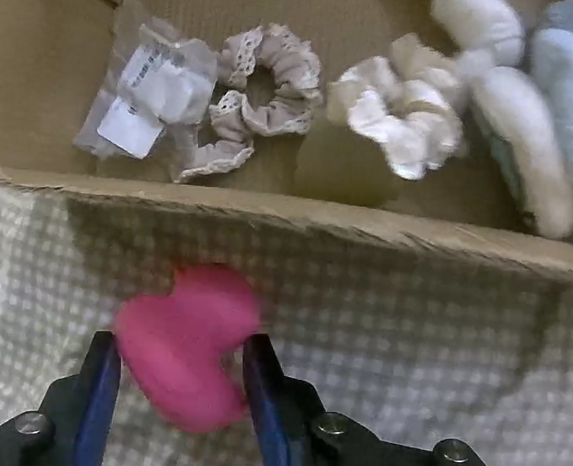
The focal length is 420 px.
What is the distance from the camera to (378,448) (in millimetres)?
76

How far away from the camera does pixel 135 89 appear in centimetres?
16.2

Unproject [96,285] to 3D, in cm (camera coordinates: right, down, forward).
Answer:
(-7.6, 2.1, 15.4)

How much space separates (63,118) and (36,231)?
0.053 metres

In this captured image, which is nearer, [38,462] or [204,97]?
[38,462]

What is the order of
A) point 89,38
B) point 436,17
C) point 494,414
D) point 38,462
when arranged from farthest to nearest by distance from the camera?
point 89,38 → point 436,17 → point 494,414 → point 38,462

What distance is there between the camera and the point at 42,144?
0.485 feet

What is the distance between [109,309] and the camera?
0.498ft

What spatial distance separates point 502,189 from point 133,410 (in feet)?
0.546

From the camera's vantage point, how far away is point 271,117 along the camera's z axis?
16.3 cm

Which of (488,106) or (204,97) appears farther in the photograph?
(204,97)

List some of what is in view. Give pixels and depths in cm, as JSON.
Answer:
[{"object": "cardboard box", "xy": [322, 216], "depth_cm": 7.5}]

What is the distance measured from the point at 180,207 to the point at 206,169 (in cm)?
9.4

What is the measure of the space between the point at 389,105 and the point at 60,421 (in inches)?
5.28

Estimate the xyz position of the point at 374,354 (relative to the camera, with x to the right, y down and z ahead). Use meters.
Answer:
(0.032, 0.041, 0.137)

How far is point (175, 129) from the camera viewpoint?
16.9 cm

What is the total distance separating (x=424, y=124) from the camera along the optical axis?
12.6cm

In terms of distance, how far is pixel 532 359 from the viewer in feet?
0.415
